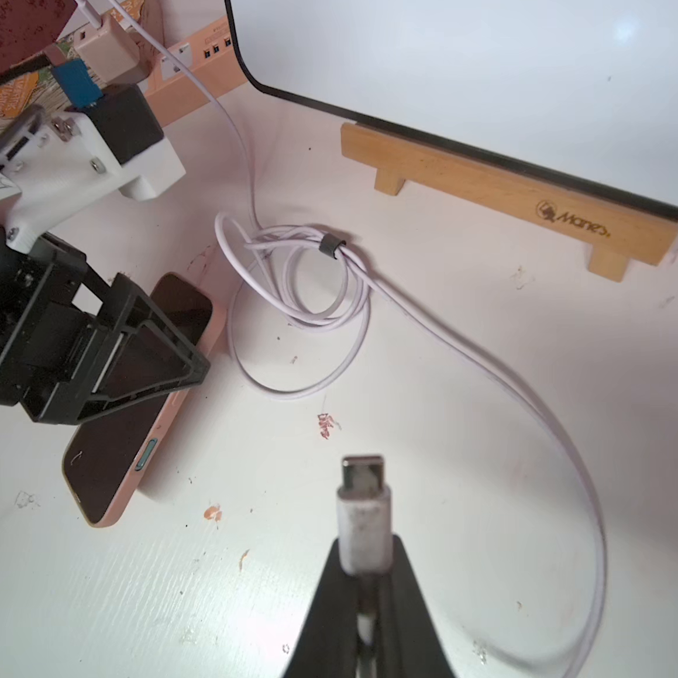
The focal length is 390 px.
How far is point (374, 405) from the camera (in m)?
0.25
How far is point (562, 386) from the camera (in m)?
0.23
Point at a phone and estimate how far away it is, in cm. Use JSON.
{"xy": [110, 470], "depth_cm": 24.8}
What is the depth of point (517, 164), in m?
0.21
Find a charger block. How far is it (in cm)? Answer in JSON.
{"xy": [106, 58], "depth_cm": 35.8}
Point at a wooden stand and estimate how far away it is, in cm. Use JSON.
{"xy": [506, 185], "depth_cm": 21.0}
